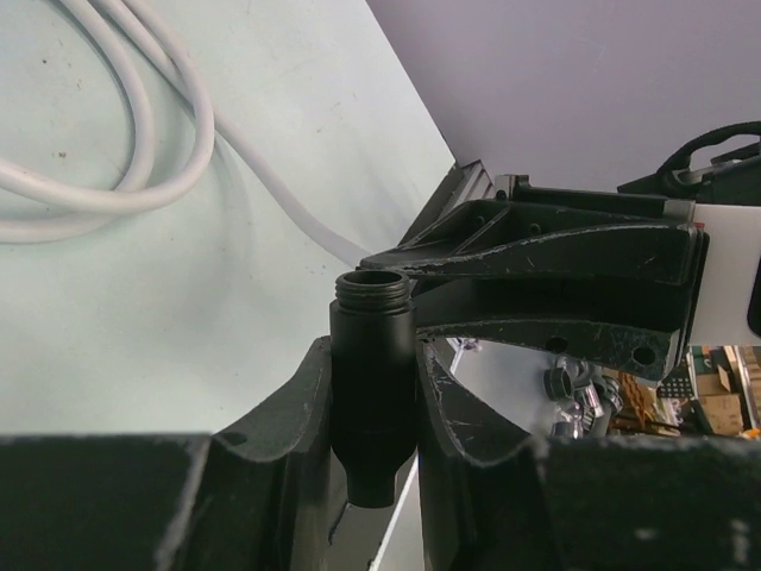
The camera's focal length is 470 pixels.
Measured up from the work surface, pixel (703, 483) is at 32 cm.
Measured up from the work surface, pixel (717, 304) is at 31 cm.
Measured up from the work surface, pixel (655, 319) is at 29 cm.
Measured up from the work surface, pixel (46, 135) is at 0 cm.
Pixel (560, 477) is 31 cm above the work surface.
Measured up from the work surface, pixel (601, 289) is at 28 cm.
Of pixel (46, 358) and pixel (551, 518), pixel (551, 518) is higher.
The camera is 33 cm above the work surface.
